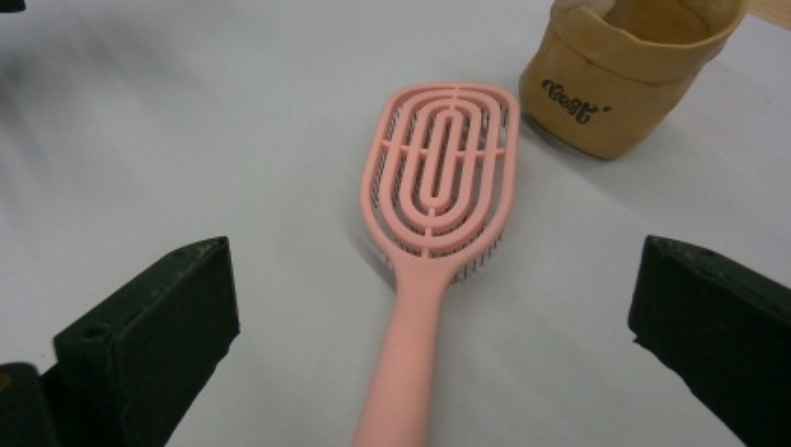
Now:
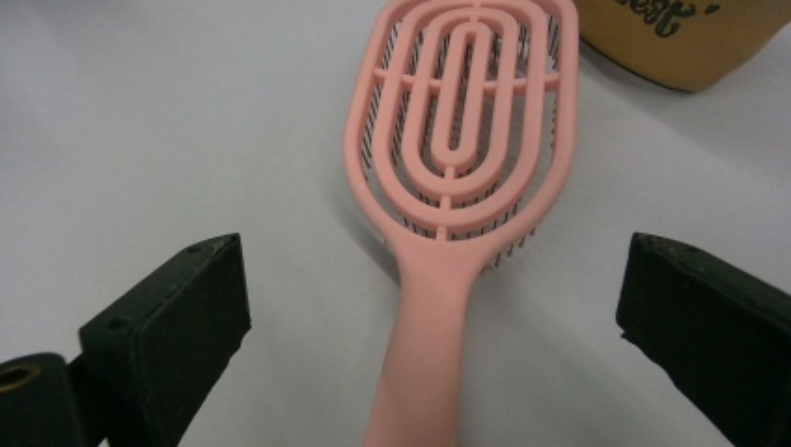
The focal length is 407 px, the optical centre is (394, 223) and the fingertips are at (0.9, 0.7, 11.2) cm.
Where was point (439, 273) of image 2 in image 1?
[422, 282]
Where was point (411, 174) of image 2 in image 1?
[405, 212]
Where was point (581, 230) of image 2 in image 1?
[527, 255]
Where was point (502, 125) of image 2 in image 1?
[467, 181]
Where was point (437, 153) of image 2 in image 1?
[423, 199]
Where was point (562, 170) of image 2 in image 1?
[506, 212]
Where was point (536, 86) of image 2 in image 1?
[490, 156]
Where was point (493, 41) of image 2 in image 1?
[464, 124]
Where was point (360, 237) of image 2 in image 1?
[369, 259]
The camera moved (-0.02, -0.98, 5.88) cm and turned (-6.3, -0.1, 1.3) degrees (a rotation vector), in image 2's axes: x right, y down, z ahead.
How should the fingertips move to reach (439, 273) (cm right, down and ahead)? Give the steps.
In image 1: (422, 282)
Lens distortion: small
Corrected for the turn = (422, 282) rotated by (6.3, 0.1, -1.3) degrees = (423, 236)
Shift in y = 236 - 273 = -37 px
Pixels from centre = 236 - 223 = 13 px
Depth = (focal length · move down - pixels from centre · move ahead) / shift = (407 · (-0.98) - 13 · 5.88) / (-37) = (-398.86 - 76.44) / (-37) = -475.3 / (-37) = 12.8 cm
Right of the camera = (x - centre x) · depth / focal length = (439 - 394) · 12.8 / 407 = 1.4 cm
Down from the camera = (y - centre y) · depth / focal length = (273 - 223) · 12.8 / 407 = 1.6 cm
From the fingertips = (right, down, depth) - fingertips = (1.4, 1.6, 12.8) - (0.9, 0.7, 11.2) = (0.5, 0.9, 1.6) cm
Between the fingers? maybe
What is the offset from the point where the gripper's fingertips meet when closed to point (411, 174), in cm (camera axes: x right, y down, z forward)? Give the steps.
In image 1: (405, 212)
Lens distortion: small
Corrected for the turn = (405, 212) rotated by (6.3, 0.1, -1.3) degrees = (405, 167)
Shift in y = 167 - 174 = -7 px, too small to triangulate
Depth ≈ 11.5 cm
Right of the camera = (x - centre x) · depth / focal length = (411 - 394) · 11.5 / 407 = 0.5 cm
Down from the camera = (y - centre y) · depth / focal length = (174 - 223) · 11.5 / 407 = -1.4 cm
From the fingertips = (right, down, depth) - fingertips = (0.5, -1.4, 11.5) - (0.9, 0.7, 11.2) = (-0.4, -2.1, 0.3) cm
Between the fingers? no
